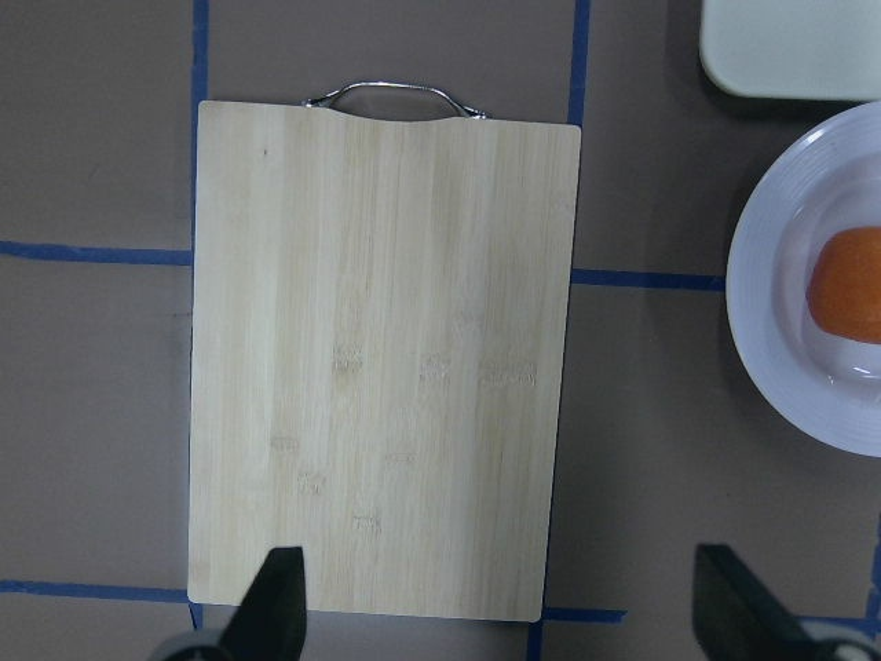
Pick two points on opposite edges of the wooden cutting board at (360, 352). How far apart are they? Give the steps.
Physical span ≈ 24.4 cm
Endpoints: (192, 348), (562, 358)
Apparent span = √((562 − 192)² + (358 − 348)²) = 370 px
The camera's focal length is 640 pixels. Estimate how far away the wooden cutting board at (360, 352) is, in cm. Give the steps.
Depth = focal length × physical span ÷ apparent span = 640 × 24.4 ÷ 370 = 42.2 cm
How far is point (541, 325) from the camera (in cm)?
42.0
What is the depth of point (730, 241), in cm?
42.5
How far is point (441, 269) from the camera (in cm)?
41.4
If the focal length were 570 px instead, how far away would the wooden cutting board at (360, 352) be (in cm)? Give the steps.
Depth = focal length × physical span ÷ apparent span = 570 × 24.4 ÷ 370 = 37.6 cm
